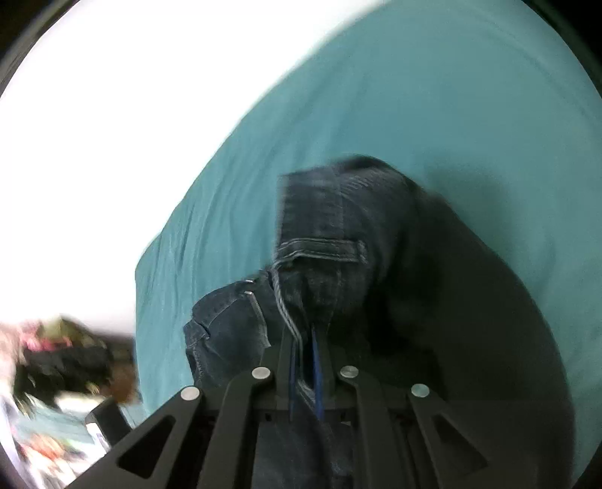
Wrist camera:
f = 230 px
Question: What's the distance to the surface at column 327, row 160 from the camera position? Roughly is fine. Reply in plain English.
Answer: 13 in.

